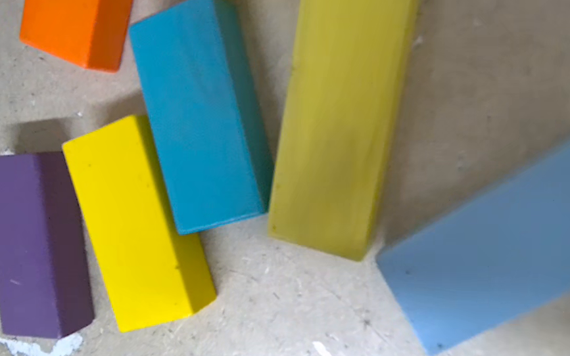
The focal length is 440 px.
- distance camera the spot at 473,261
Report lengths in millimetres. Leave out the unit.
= 106
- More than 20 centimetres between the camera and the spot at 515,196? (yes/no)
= no
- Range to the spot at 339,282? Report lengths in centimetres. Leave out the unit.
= 13
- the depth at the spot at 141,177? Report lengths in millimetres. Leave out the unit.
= 140
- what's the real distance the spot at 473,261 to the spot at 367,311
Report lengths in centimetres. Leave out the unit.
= 4
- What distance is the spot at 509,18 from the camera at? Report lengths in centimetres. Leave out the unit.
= 11
